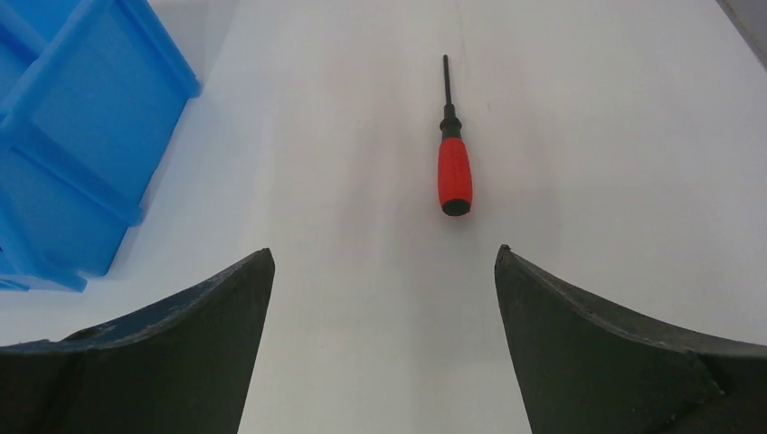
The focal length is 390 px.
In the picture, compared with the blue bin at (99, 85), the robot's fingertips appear lower.
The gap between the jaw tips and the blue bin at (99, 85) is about 250 millimeters.
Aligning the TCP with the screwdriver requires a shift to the right.
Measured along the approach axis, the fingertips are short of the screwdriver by 105 millimeters.
